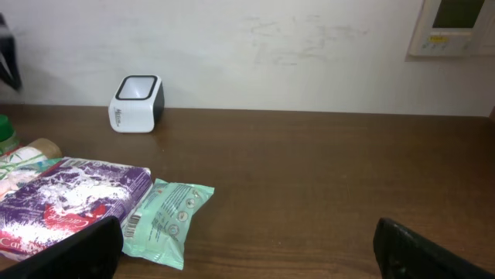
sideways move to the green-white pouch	9.2 cm left.
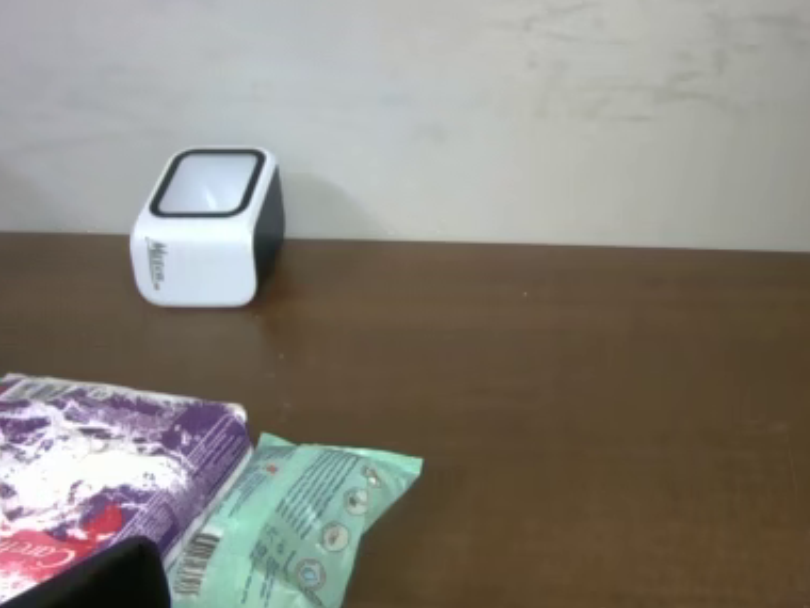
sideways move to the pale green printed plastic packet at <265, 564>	9.2 cm left.
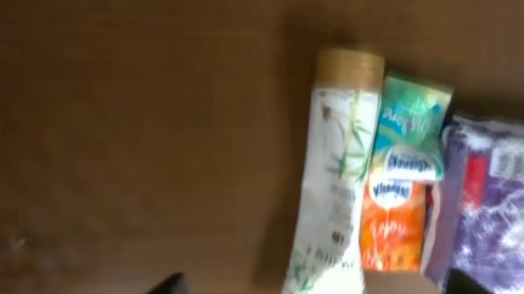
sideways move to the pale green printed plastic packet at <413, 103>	6.6 cm right.
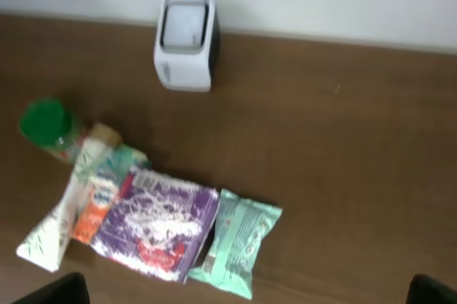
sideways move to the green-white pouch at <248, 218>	0.3 cm right.
